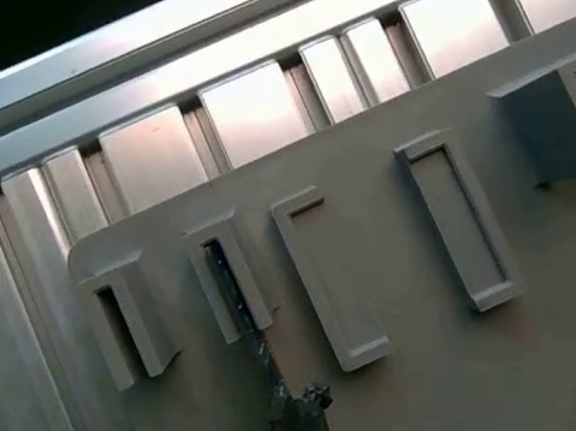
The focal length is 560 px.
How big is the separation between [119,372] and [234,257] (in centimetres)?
4.9

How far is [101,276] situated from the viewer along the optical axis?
17.2cm

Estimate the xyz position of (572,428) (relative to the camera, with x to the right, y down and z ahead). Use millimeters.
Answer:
(96, 72, 200)

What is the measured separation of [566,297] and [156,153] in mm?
150

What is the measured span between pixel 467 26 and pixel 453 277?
90 millimetres

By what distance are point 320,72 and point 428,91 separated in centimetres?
3.8

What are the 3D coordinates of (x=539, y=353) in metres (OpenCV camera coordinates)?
(0.085, 0.047, 0.199)

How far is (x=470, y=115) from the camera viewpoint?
19.7cm

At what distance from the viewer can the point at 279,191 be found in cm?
19.5

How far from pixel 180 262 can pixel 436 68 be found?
114mm

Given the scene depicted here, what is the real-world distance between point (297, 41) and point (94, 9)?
0.859 m

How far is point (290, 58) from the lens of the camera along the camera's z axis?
203 mm

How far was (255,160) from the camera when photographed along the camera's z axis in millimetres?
195

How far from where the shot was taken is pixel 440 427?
7.81 inches

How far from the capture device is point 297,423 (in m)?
0.152

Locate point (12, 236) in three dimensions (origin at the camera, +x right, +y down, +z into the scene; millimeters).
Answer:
(-100, 8, 197)

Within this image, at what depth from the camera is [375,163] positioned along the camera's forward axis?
19.6 centimetres

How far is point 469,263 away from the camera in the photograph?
188 mm
